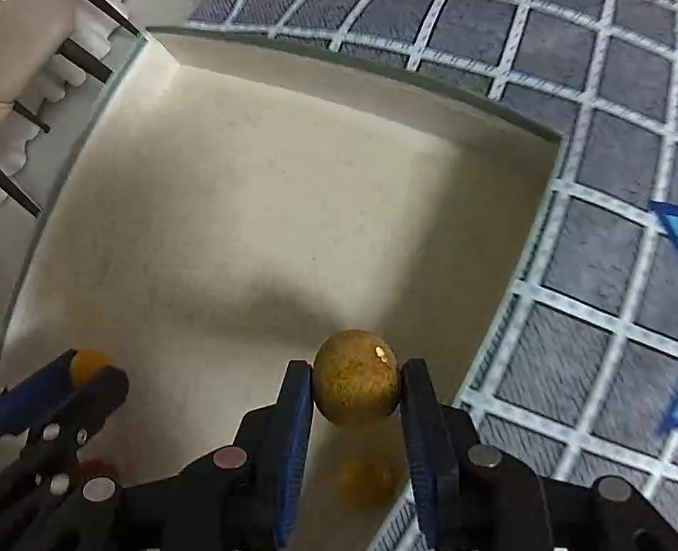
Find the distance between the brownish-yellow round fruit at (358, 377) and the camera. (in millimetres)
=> around 107 millimetres
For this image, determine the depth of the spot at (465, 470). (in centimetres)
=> around 7 centimetres
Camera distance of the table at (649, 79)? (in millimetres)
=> around 141 millimetres
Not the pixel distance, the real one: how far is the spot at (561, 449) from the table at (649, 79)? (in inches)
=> around 6 inches
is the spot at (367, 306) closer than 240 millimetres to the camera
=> yes
